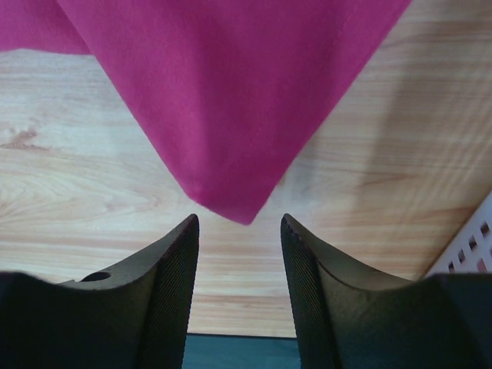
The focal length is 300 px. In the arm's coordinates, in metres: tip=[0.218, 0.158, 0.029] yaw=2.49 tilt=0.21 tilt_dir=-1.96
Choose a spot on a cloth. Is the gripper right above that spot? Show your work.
Cloth: pixel (227, 84)
Where the gripper would land: (241, 206)
Offset right in the picture ≈ -0.005 m
Offset up in the picture ≈ 0.066 m
Picture right, in the arm's axes = (cos(yaw), sin(yaw)) = (cos(2.49), sin(2.49)) = (-0.795, 0.606)
Picture up, in the arm's axes = (-sin(yaw), cos(yaw)) = (-0.606, -0.795)
Move = offset right · picture right + offset up · picture up = -0.005 · (-0.795, 0.606) + 0.066 · (-0.606, -0.795) = (-0.036, -0.056) m
Target = tip + move = (0.218, 0.158) + (-0.036, -0.056) = (0.182, 0.102) m
Length of the move = √((-0.036)² + (-0.056)²) = 0.067 m
Lined up (within 0.02 m)? 0.067 ≥ 0.02, so no
